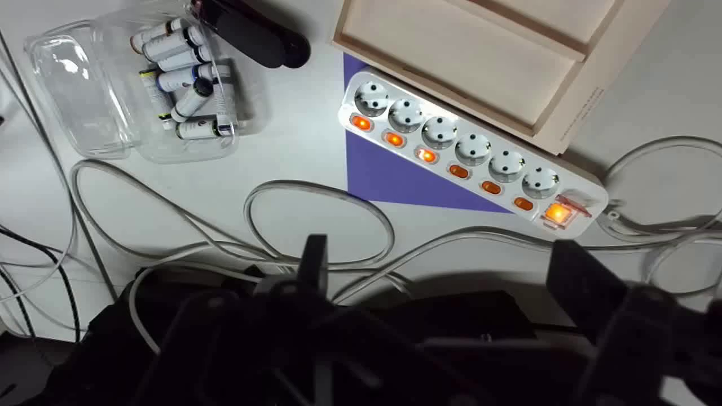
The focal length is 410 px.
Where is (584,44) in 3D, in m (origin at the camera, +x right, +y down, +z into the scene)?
(0.223, -0.161, 0.416)

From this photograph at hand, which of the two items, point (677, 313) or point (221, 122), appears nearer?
point (677, 313)

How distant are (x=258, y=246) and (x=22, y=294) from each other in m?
0.55

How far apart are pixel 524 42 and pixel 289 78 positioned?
0.27 metres

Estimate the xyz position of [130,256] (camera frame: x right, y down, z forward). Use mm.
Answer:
(-402, 89, 715)

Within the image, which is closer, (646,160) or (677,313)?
(677,313)

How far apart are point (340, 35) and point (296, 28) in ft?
0.18

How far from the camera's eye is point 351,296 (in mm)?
648

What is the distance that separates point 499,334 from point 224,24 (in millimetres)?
486

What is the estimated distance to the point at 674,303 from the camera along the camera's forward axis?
0.11 m

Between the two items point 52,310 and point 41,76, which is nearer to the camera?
point 41,76

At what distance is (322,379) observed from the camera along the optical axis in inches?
3.86

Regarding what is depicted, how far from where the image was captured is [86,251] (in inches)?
28.90

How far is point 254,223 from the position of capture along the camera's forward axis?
2.052ft

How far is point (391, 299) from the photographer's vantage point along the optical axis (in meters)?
0.64

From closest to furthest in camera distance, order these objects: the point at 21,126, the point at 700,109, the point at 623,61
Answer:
the point at 623,61 < the point at 700,109 < the point at 21,126

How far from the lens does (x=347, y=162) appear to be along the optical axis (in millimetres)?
544

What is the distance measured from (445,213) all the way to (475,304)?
5.15 inches

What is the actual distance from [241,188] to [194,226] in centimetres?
11.2

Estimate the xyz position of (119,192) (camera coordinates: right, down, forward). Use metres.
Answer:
(-0.383, -0.020, 0.653)

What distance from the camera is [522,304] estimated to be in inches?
23.17

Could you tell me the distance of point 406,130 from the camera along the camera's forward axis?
0.47 meters

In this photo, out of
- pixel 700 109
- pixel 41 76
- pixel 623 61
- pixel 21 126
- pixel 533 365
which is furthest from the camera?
pixel 21 126
